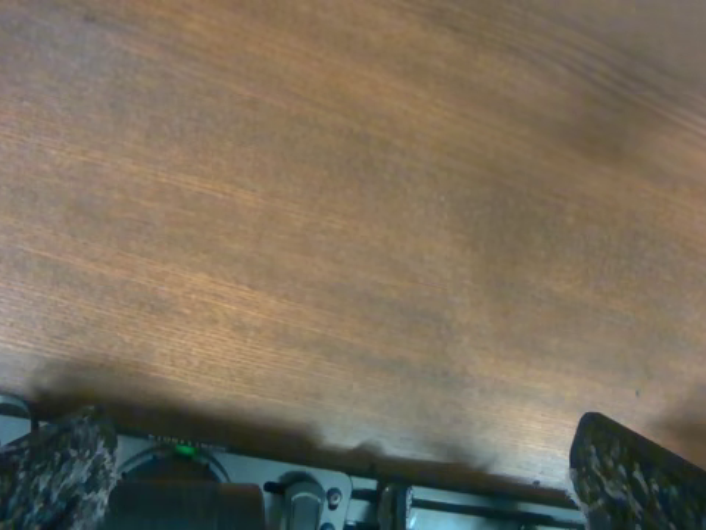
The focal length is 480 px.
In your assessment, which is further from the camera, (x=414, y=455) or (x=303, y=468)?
(x=414, y=455)

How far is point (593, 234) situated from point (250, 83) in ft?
0.928

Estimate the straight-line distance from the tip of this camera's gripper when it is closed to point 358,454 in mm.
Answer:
237

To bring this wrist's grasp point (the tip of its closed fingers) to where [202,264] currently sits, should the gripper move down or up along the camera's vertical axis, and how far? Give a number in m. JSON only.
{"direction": "up", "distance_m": 0.034}

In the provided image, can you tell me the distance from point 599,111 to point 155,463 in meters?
0.403

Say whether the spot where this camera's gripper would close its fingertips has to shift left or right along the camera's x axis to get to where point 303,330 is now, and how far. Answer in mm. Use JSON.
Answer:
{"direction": "left", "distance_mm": 31}

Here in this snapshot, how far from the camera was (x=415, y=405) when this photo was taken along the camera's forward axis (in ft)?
1.075

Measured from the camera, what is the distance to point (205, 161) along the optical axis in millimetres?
299

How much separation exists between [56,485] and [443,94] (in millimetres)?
336

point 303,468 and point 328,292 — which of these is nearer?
point 303,468

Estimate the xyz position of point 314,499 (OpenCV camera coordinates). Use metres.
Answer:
(-0.023, 0.138, 0.279)

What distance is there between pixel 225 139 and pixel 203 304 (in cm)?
10.5

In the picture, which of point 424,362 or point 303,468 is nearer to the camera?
point 303,468

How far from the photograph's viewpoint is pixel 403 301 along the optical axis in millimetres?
330

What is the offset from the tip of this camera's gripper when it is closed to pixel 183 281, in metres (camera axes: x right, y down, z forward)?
(-0.103, -0.024, 0.196)

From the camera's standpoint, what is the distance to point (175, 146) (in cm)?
29.5

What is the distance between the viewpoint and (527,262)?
0.359 metres

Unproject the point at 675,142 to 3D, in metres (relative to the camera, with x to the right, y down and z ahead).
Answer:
(0.280, -0.106, 0.409)

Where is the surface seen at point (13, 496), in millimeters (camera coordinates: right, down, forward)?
(-47, 32, 65)

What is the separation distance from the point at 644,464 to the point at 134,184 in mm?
287

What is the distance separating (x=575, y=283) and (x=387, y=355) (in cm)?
16.4

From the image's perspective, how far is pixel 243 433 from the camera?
0.295m

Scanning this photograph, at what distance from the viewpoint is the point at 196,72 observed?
301 millimetres

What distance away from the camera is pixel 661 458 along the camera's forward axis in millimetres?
74

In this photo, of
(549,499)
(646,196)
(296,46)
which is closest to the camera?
(296,46)

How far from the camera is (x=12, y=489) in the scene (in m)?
0.065

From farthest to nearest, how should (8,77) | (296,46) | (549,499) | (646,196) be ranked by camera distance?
(646,196)
(549,499)
(296,46)
(8,77)
